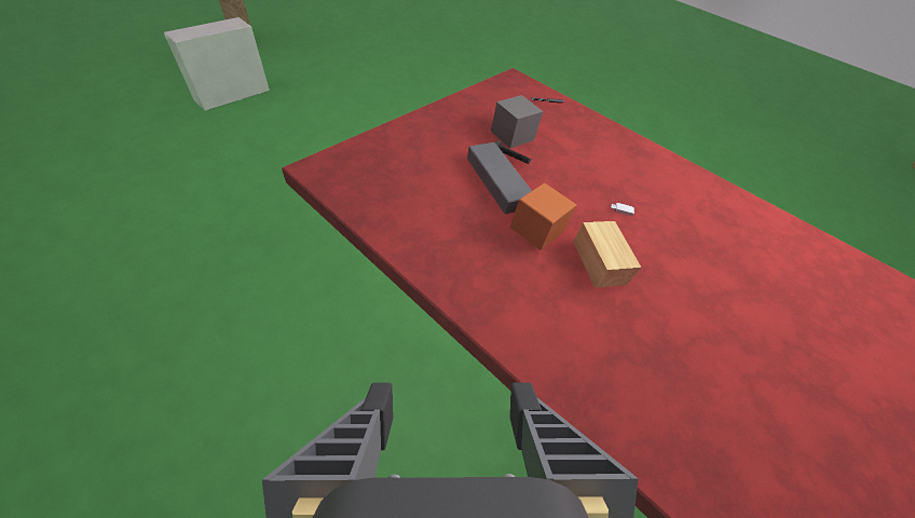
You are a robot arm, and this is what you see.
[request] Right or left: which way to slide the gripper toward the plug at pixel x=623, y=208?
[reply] Looks like right.
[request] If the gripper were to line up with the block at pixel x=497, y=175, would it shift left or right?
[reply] Going by the photo, right.
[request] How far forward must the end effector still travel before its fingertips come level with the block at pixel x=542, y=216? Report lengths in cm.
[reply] Roughly 27.7 cm.
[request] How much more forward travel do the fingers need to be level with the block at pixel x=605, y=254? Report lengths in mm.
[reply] Approximately 261 mm.
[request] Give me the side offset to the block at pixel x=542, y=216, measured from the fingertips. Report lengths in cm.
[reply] About 10.5 cm to the right, I think.
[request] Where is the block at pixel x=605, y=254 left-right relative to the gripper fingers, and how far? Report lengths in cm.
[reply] Should be 17.6 cm to the right.
